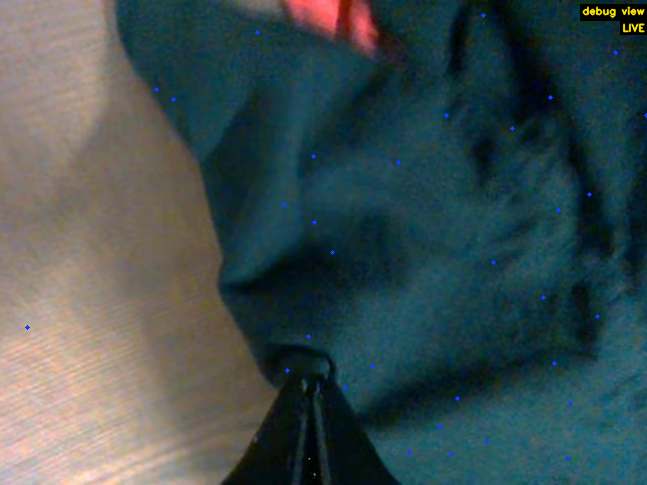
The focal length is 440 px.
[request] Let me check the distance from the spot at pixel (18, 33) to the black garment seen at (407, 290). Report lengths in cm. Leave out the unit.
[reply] 19.5
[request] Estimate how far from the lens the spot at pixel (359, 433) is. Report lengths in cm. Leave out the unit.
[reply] 6.9
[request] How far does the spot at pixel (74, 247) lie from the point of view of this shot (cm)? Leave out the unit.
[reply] 17.3
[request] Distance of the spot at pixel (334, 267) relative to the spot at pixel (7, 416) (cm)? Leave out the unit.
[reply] 14.0
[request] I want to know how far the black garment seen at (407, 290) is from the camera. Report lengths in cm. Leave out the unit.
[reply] 19.2
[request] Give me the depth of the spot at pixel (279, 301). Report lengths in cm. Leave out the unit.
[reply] 17.4
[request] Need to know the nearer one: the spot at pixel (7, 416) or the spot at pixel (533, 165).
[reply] spot at pixel (7, 416)
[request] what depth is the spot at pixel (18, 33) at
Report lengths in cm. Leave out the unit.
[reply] 17.3
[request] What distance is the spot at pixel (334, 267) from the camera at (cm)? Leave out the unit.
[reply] 18.4
